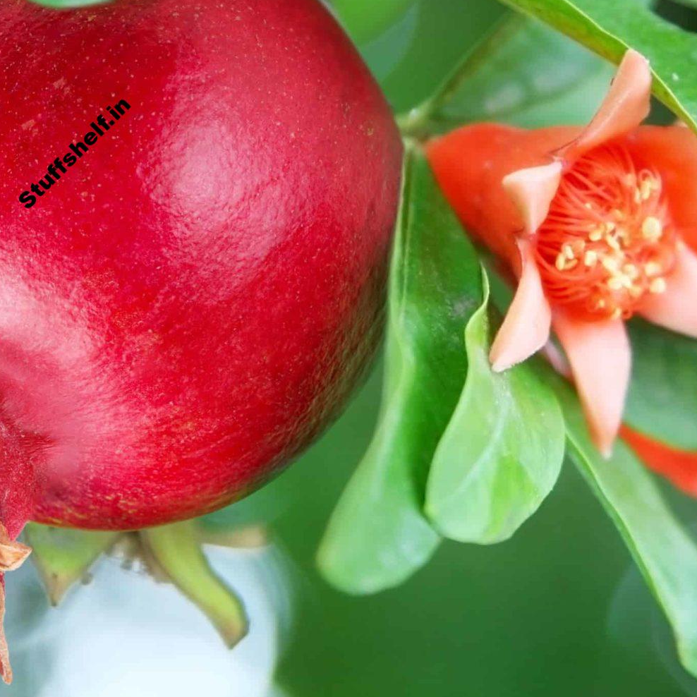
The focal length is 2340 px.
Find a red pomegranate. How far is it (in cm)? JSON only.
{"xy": [79, 262], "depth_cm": 28.1}
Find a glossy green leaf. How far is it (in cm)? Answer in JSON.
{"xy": [583, 16], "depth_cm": 27.6}
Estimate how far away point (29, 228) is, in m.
0.281
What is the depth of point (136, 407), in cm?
28.5
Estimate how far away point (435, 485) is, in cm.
26.9
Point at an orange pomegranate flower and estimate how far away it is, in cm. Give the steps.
Position in the image: (604, 231)
Opposite edges: (511, 365), (669, 127)
Span in pixels = sqrt((669 - 511)**2 + (365 - 127)**2) = 286 px
Actual span ~ 3.7 cm
Depth = focal length * actual span / span in pixels = 2340 * 3.7 / 286 = 30.3 cm
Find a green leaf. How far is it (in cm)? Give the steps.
Position in the image: (409, 394)
Opposite edges: (366, 592), (424, 156)
Span in pixels = sqrt((424 - 366)**2 + (592 - 156)**2) = 440 px
Actual span ~ 5.3 cm
Depth = focal length * actual span / span in pixels = 2340 * 5.3 / 440 = 28.2 cm
